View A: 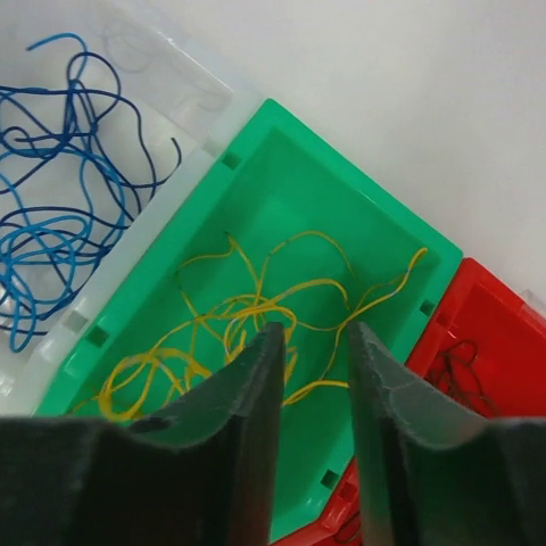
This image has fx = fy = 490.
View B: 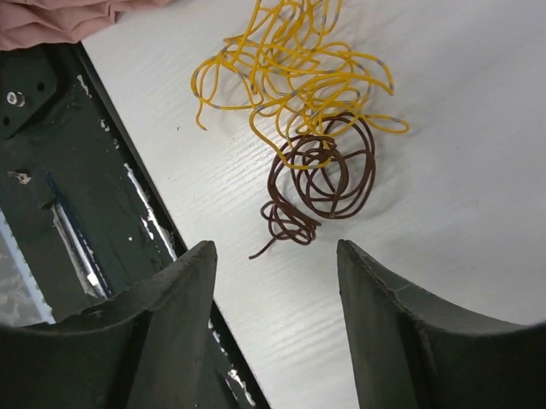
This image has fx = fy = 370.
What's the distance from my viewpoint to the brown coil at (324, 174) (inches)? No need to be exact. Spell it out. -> eight inches
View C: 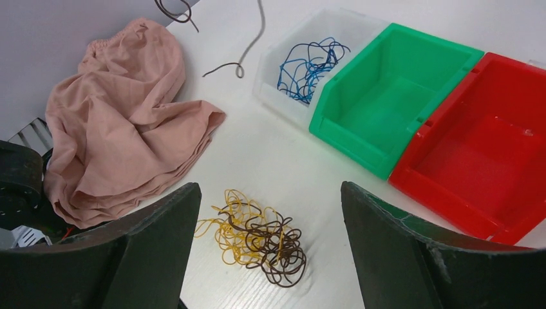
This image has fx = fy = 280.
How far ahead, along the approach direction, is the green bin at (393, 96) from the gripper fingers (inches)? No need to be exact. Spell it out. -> nine inches
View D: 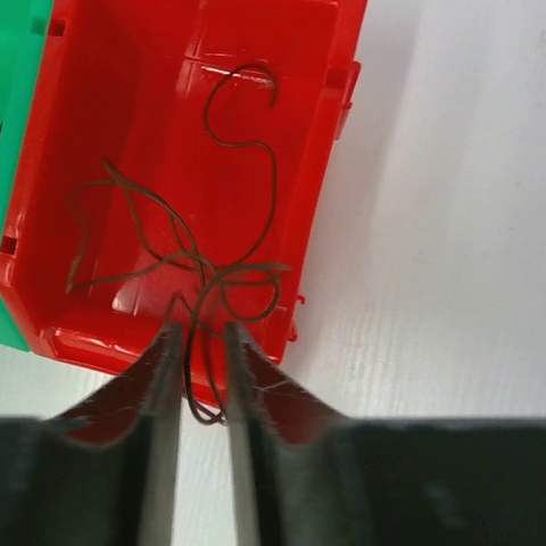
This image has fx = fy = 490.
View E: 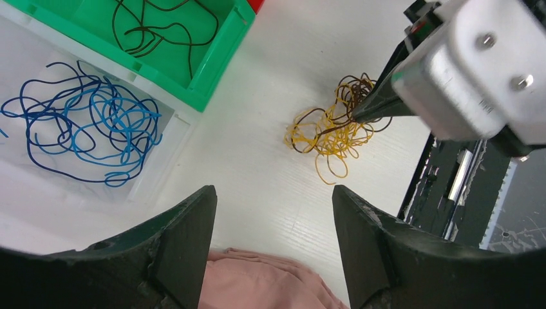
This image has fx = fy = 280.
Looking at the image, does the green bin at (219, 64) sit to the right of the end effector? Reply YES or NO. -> NO
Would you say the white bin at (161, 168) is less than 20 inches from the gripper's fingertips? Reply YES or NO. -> YES
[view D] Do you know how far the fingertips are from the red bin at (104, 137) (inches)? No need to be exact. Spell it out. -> five inches
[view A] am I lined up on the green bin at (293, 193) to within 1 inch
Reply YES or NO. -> NO
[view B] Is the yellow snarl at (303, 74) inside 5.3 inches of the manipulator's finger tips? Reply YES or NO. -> YES
